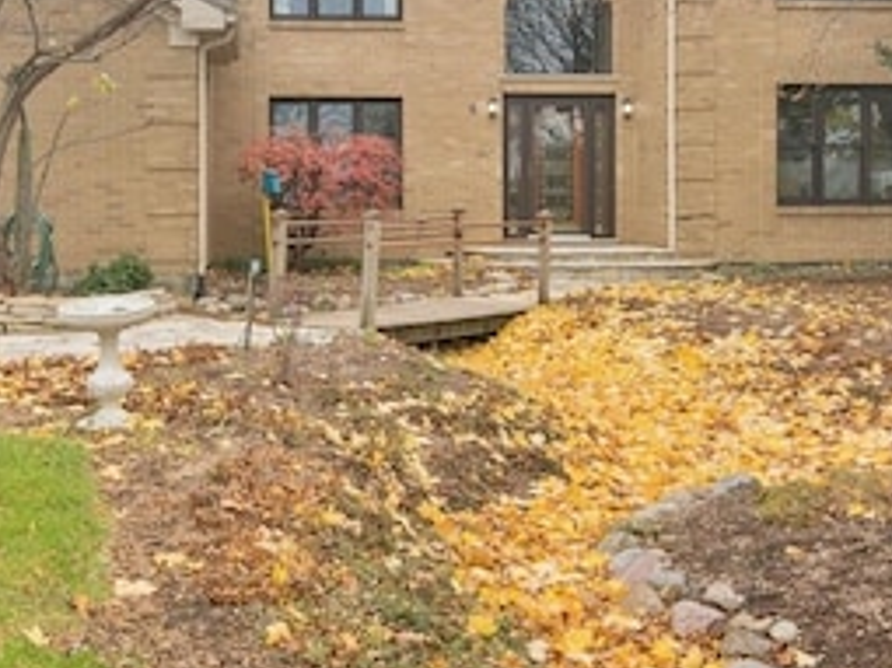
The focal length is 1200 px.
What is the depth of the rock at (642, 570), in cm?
532.8
